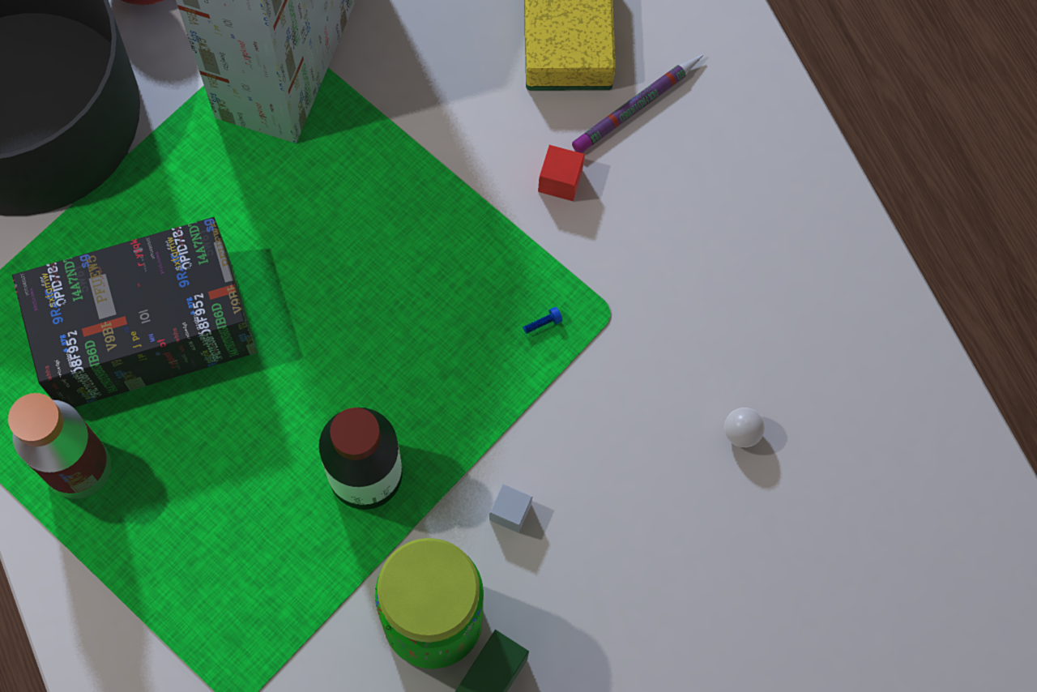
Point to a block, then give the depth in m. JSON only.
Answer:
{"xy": [510, 508], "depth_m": 1.061}

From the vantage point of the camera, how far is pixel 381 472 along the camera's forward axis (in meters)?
1.013

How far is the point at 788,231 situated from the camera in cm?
115.6

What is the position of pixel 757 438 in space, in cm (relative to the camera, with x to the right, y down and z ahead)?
(16.0, 6.2, 108.3)

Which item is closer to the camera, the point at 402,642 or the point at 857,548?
the point at 402,642

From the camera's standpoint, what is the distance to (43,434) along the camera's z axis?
0.971 meters

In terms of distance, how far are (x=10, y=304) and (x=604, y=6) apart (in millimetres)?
473

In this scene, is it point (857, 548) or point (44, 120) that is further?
point (44, 120)

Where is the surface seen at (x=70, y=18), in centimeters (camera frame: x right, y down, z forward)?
(-33.1, -24.2, 119.0)

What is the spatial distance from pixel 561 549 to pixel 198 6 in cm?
42.3

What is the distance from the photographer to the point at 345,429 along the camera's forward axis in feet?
3.251

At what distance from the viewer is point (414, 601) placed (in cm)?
94.9

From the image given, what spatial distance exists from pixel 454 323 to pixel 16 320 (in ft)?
0.993

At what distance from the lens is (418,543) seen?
960 millimetres

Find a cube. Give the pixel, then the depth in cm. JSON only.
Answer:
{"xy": [561, 173], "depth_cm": 113.7}

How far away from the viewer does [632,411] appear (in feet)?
3.636

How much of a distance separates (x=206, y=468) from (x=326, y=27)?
323 millimetres

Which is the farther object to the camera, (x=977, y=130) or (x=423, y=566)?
(x=977, y=130)

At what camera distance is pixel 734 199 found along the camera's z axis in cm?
116.3
